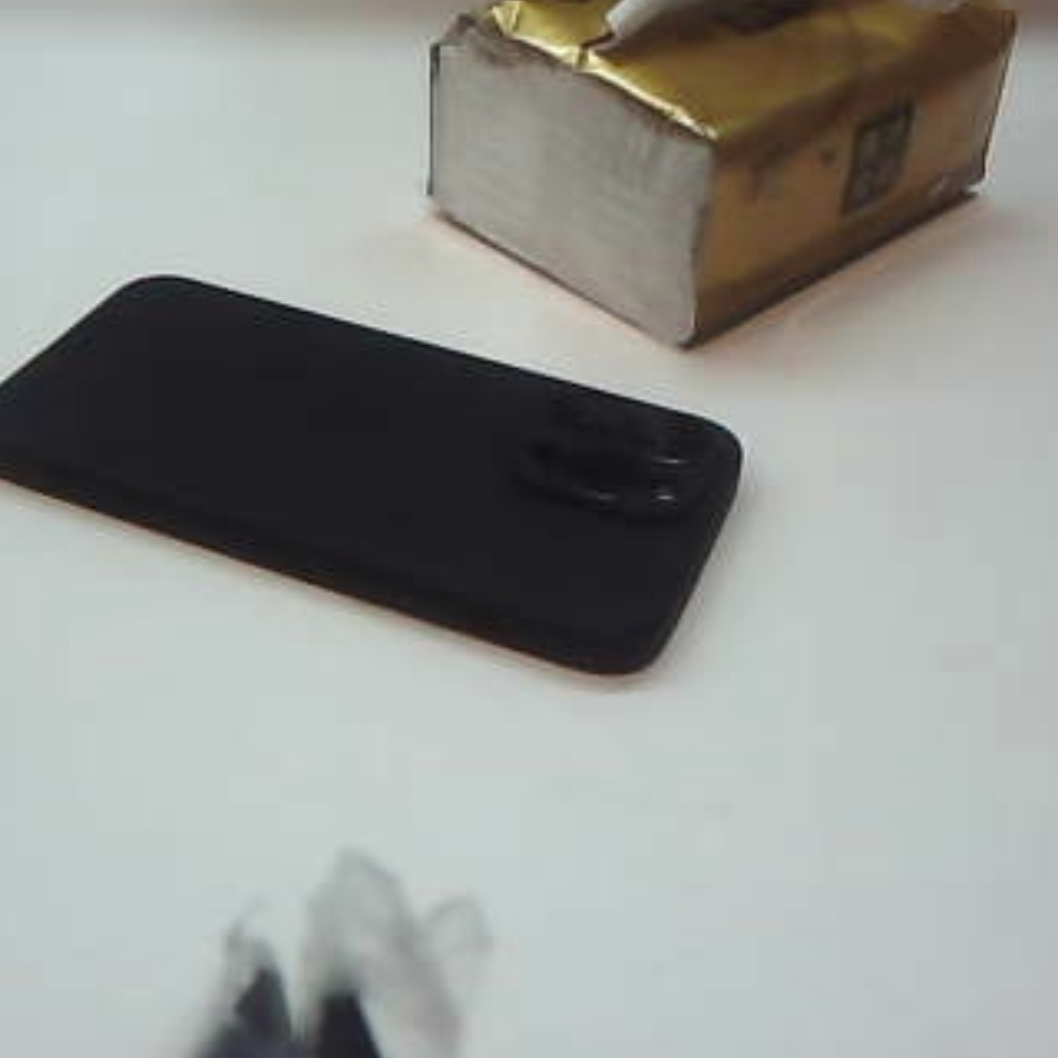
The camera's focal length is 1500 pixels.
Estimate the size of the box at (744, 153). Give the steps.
Physical size: about 16.3 cm
Edges: (432, 119), (981, 179)
Size in pixels = sqrt((981 - 432)^2 + (179 - 119)^2) = 552 px
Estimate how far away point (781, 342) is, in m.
0.383
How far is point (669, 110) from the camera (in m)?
0.353
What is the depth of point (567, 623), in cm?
28.5
